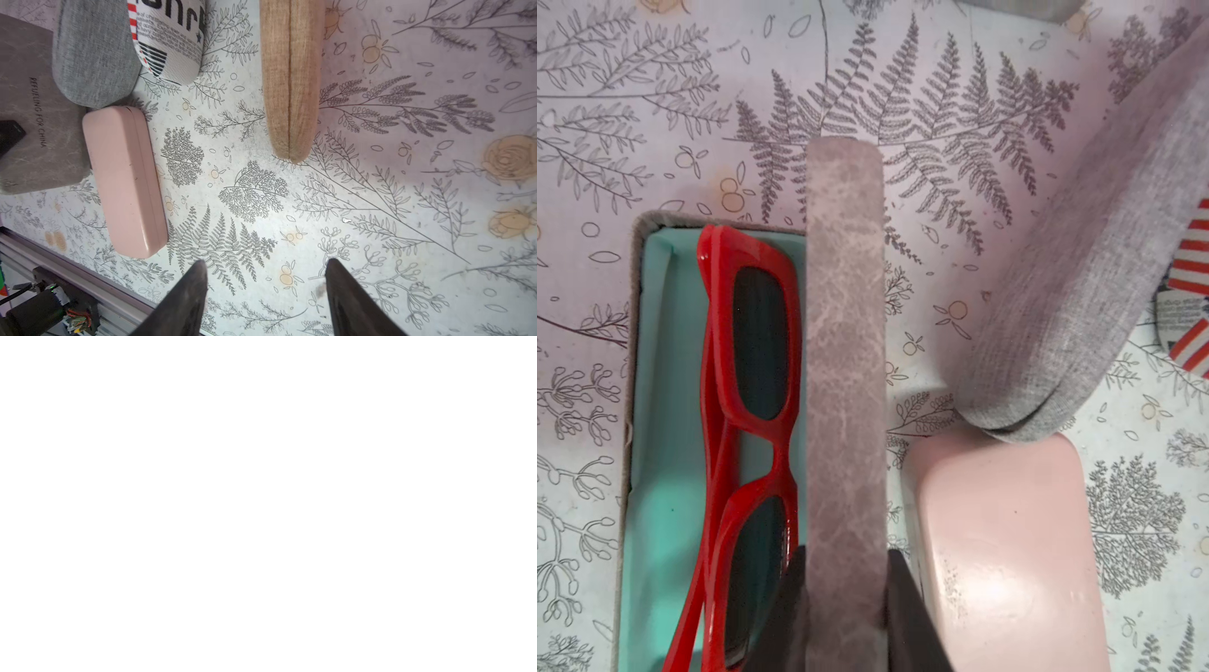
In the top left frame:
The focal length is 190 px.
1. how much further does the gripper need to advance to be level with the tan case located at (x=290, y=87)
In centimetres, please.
4.9 centimetres.
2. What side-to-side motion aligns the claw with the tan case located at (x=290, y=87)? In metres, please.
Right 0.013 metres.
